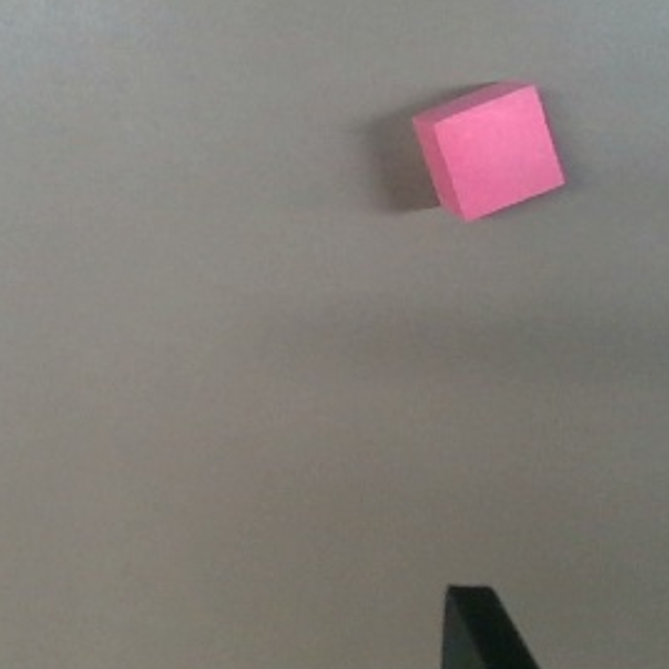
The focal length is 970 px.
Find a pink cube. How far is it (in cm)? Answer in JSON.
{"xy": [488, 145], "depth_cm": 53.1}
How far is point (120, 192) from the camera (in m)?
0.598
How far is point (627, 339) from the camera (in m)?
0.616
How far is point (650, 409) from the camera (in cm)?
62.7
